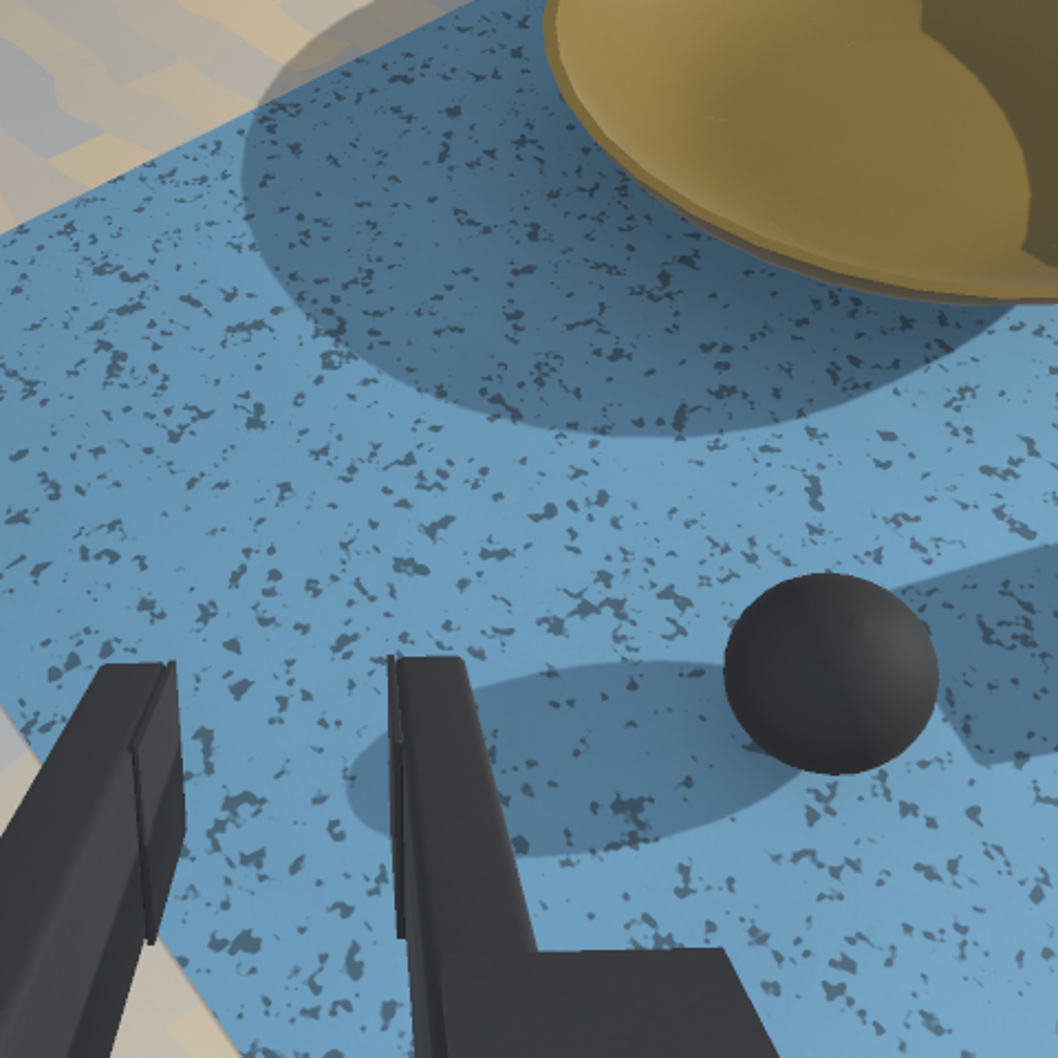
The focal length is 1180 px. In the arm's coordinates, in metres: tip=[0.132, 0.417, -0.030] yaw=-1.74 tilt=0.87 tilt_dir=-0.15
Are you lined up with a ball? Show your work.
Ball: pixel (832, 673)
Going straight down, the gripper lands at: (314, 883)
Gap right in the image ≈ 0.079 m
Gap up in the image ≈ 0.019 m
Image right, in the arm's axes = (cos(yaw), sin(yaw)) = (cos(-1.74), sin(-1.74)) = (-0.168, -0.986)
Image up, in the arm's axes = (-sin(yaw), cos(yaw)) = (0.986, -0.168)
Move = gap right × image right + gap up × image up = 0.079 × (-0.168, -0.986) + 0.019 × (0.986, -0.168) = (0.005, -0.081) m
Goal = tip + move = (0.132, 0.417) + (0.005, -0.081) = (0.137, 0.336) m
Distance to move = √(0.005² + (-0.081)²) = 0.081 m
Lined up (within 0.02 m)? 0.081 ≥ 0.02, so no
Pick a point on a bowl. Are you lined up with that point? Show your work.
Bowl: pixel (953, 135)
Going straight down, the gripper lands at: (314, 883)
Gap right in the image ≈ 0.154 m
Gap up in the image ≈ 0.175 m
Image right, in the arm's axes = (cos(yaw), sin(yaw)) = (cos(-1.74), sin(-1.74)) = (-0.168, -0.986)
Image up, in the arm's axes = (-sin(yaw), cos(yaw)) = (0.986, -0.168)
Move = gap right × image right + gap up × image up = 0.154 × (-0.168, -0.986) + 0.175 × (0.986, -0.168) = (0.147, -0.181) m
Goal = tip + move = (0.132, 0.417) + (0.147, -0.181) = (0.279, 0.236) m
Distance to move = √(0.147² + (-0.181)²) = 0.233 m
Lined up (within 0.02 m)? 0.233 ≥ 0.02, so no
